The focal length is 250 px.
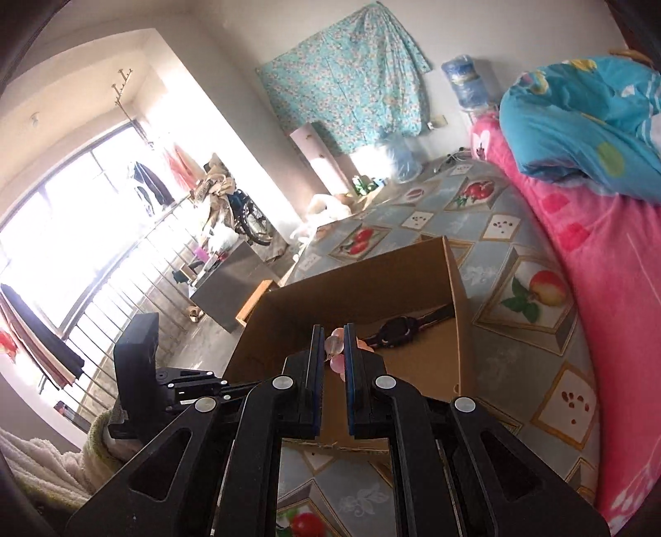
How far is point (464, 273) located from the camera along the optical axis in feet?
1.17

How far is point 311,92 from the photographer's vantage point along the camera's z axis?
1.73m

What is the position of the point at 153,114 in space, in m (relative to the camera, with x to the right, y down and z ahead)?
(-2.026, -1.728, 1.826)

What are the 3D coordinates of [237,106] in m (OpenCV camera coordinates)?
(-0.803, -1.319, 1.599)

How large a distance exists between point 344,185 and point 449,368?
201.1 cm

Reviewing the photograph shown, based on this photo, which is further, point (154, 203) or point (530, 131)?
point (154, 203)

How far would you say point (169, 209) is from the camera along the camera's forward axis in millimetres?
2075

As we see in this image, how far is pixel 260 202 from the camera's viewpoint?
1964 mm

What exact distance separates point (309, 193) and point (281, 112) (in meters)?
0.81

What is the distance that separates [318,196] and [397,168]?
694 mm

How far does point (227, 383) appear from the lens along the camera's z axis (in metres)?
0.23

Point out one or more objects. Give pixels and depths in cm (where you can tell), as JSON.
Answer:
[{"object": "box", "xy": [372, 285], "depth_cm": 34.6}, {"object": "beads", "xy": [334, 351]}]

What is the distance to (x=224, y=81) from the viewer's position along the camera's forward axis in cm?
149.0

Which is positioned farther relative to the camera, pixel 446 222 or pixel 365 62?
pixel 365 62

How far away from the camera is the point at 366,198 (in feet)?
6.89

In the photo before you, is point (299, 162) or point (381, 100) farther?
point (299, 162)

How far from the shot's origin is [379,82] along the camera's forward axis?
1.56m

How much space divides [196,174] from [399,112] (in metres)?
2.03
